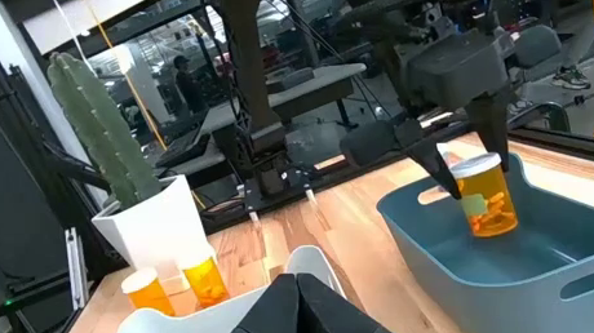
Prompt: If the small bottle at (488, 207) were shoved to the right across the picture, would it head toward the edge or the middle?
Response: the edge

Prompt: If you stood in front of the camera looking at it, would the white cap at (486, 161) be on your left?
Response: yes

Prompt: From the camera's view, to sweep the small bottle at (488, 207) away from the gripper, do you sweep to the left?
Response: no

